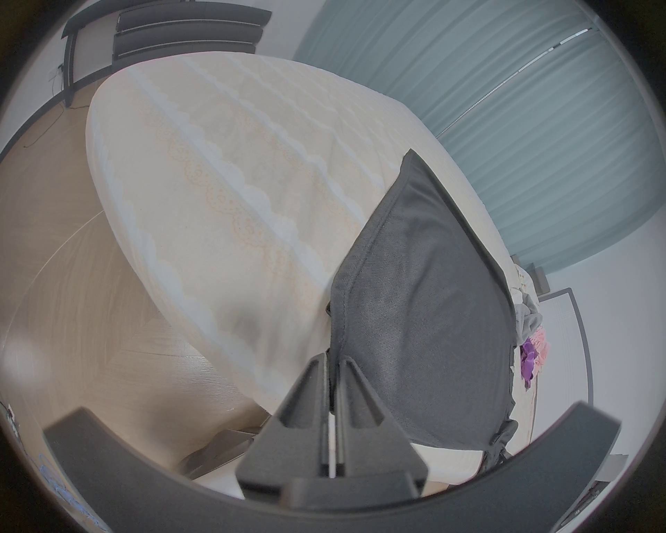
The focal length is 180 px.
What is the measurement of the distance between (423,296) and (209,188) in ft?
0.676

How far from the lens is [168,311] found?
8.8 cm

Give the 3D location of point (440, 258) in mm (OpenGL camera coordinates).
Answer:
(144, 11, -219)

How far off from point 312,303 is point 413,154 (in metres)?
0.362

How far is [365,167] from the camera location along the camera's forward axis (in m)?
0.210

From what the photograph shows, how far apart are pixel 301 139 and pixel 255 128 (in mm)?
49

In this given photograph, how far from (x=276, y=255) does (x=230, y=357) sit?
0.224 ft

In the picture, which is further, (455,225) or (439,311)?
(455,225)

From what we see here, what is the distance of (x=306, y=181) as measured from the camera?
0.145 metres

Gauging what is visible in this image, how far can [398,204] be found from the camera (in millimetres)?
206

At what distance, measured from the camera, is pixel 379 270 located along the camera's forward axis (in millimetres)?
151

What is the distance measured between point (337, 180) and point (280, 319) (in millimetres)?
140

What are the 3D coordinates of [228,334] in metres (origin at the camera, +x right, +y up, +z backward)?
(-0.059, -0.038, -0.090)

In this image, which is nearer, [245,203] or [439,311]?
[245,203]

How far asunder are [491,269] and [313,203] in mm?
452

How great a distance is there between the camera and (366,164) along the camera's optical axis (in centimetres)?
21.5

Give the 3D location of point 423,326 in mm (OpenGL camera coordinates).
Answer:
(87, -57, -156)

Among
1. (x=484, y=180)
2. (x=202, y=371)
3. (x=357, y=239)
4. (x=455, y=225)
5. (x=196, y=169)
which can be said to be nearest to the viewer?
(x=196, y=169)

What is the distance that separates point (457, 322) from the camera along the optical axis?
7.61 inches

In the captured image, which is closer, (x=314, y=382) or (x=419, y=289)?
(x=314, y=382)

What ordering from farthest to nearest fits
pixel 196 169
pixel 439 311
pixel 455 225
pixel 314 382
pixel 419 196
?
pixel 455 225 > pixel 419 196 > pixel 439 311 > pixel 196 169 > pixel 314 382

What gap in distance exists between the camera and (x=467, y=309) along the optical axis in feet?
0.714

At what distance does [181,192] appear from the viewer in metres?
0.091
